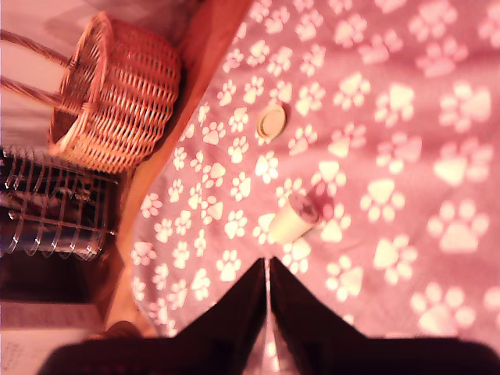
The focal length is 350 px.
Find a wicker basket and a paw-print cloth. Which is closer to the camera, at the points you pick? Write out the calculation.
Wicker basket: at (113, 101), depth ≈ 45.1 cm
Paw-print cloth: at (384, 85), depth ≈ 27.9 cm
Compare the depths: 27.9 < 45.1
Closer to the camera: paw-print cloth
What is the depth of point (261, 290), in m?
0.102
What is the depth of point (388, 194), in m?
0.258
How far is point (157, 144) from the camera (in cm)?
54.9
